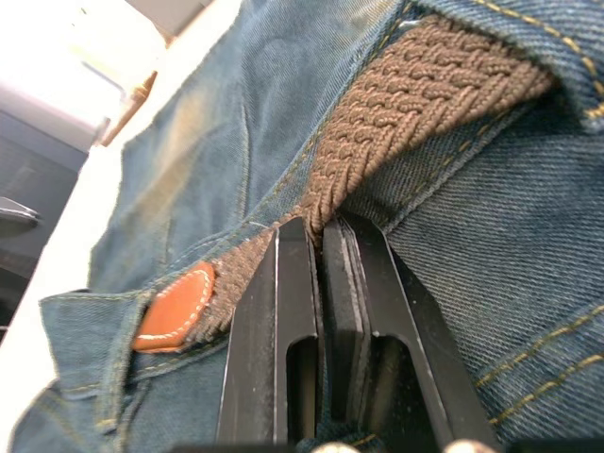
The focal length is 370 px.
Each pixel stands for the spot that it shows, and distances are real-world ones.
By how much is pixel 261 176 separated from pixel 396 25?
83 millimetres

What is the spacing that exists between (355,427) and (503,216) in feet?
0.17

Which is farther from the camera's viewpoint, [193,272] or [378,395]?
[193,272]

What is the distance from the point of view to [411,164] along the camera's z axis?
3.49 inches

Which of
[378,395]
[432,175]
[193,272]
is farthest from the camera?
[193,272]

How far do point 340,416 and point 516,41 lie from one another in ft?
0.24

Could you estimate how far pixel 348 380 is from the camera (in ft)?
0.20

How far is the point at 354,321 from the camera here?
0.199 feet

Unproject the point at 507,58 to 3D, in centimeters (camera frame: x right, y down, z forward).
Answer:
(3.8, -3.0, 6.7)

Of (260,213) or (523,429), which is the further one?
(260,213)

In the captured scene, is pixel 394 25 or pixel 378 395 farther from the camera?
pixel 394 25

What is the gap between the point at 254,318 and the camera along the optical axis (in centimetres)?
6.3

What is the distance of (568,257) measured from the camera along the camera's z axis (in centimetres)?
7.0

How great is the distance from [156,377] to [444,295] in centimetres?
10.2

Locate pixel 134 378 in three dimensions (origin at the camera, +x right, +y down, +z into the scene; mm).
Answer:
(-61, 57, 133)

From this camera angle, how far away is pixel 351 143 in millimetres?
80

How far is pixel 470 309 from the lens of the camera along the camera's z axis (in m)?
0.08

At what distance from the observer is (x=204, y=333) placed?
0.11 m

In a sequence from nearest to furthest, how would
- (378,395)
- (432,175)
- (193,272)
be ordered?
(378,395) → (432,175) → (193,272)

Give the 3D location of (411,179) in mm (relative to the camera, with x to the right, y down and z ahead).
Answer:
(27, -11, 91)

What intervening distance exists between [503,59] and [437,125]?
16 mm

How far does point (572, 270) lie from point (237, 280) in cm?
8.3

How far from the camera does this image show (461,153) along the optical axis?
84 mm
